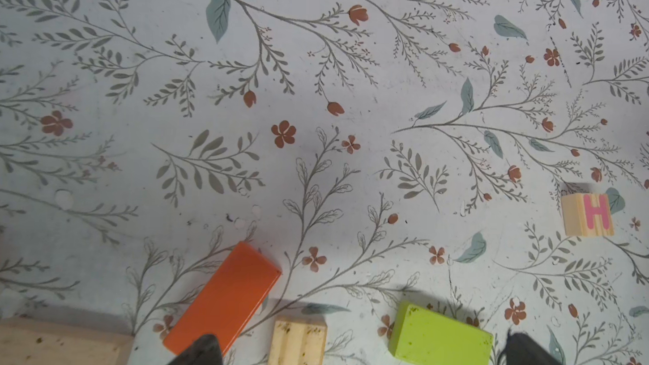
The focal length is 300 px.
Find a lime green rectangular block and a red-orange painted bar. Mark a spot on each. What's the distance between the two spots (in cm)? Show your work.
Lime green rectangular block: pixel (441, 349), depth ≈ 18.4 cm
Red-orange painted bar: pixel (225, 297), depth ≈ 16.5 cm
Offset in the image plane ≈ 12.8 cm
Depth offset = 18.4 - 16.5 = 1.9 cm
Total distance = sqrt(offset in the image plane^2 + depth offset^2) = sqrt(12.8^2 + 1.9^2) = 12.9 cm
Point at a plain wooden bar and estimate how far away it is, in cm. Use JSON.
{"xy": [46, 362], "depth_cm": 14.4}
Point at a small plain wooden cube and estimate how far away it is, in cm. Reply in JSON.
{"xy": [296, 353], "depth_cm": 16.8}
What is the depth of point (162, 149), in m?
0.186
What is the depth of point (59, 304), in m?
0.161
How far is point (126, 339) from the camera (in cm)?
15.9
